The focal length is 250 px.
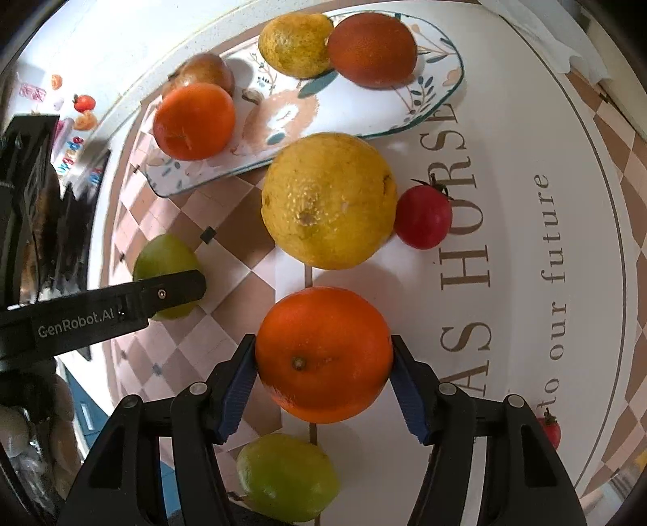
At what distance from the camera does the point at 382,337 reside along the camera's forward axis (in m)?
0.097

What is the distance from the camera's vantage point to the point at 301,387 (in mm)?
90

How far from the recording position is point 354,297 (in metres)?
0.104

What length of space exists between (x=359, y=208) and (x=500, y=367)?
11.3 centimetres

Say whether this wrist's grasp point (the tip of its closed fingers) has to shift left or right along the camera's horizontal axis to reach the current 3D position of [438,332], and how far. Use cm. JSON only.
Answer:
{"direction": "right", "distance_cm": 6.0}

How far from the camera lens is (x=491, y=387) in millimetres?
104

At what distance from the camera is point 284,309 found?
0.333 ft

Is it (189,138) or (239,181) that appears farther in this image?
(239,181)

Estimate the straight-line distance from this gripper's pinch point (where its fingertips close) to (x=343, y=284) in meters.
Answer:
0.034

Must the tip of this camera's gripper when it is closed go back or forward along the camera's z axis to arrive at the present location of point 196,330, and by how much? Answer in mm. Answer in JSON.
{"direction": "forward", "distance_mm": 47}

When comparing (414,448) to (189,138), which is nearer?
(414,448)

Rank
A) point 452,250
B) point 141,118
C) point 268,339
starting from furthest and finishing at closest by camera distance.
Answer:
point 141,118 > point 452,250 > point 268,339

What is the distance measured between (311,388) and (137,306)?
3.11 inches

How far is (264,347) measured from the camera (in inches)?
3.90

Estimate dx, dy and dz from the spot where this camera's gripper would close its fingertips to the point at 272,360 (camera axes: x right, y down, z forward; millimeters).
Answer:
(-21, -2, -34)

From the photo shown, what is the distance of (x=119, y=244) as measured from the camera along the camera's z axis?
241 mm

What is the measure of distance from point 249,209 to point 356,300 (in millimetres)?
107

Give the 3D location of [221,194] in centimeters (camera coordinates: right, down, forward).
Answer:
(-7.8, -6.2, 17.7)

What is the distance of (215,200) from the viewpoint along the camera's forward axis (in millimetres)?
179

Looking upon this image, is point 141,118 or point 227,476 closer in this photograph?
point 227,476

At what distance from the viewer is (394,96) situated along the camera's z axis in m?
0.127

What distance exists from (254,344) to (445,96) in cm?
15.7

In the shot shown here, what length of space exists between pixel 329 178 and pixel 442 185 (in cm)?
7.8

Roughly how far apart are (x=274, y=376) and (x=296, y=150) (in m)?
0.090

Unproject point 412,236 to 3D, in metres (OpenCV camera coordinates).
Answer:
(0.042, -0.017, 0.110)

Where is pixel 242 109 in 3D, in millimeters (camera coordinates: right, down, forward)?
(-67, -139, 171)

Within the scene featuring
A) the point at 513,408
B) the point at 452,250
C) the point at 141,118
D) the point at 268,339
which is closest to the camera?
the point at 513,408
